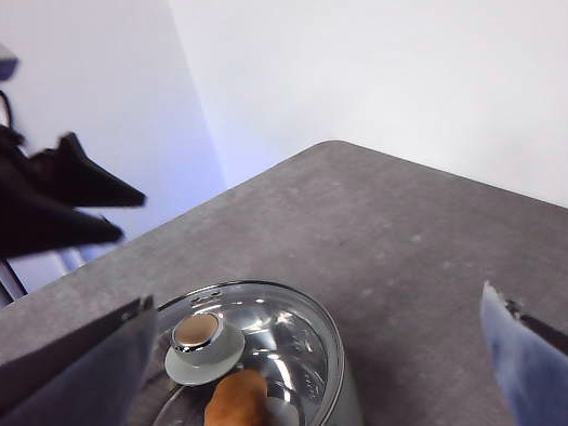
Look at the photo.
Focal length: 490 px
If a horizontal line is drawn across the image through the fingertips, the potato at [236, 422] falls below it.
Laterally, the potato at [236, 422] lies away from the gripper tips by 0.4 in left.
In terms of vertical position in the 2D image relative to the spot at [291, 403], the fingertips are further up.
